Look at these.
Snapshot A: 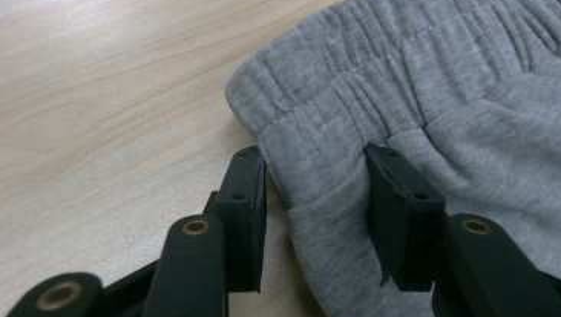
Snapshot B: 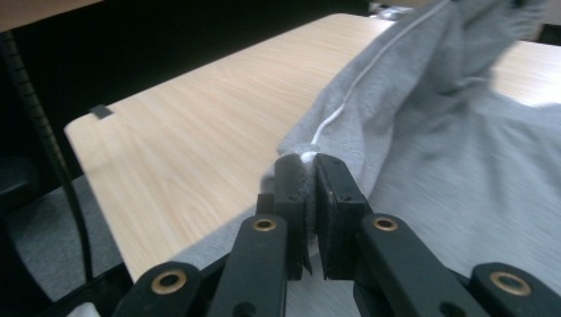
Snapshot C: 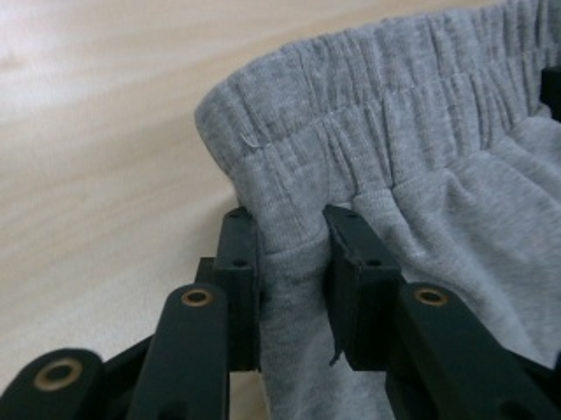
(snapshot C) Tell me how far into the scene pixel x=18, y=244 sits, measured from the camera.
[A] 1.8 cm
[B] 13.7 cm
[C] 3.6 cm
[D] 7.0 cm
B

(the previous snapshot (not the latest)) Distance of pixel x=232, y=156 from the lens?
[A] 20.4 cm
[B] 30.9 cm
B

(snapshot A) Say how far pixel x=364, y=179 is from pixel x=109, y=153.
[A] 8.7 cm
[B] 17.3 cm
A

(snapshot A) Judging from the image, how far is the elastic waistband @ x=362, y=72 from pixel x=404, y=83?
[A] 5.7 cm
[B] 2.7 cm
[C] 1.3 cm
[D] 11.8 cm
C

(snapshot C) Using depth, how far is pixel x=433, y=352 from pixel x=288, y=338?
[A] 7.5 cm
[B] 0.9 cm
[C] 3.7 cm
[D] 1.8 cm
C

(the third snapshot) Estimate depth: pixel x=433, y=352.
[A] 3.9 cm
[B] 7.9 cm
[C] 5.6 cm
C

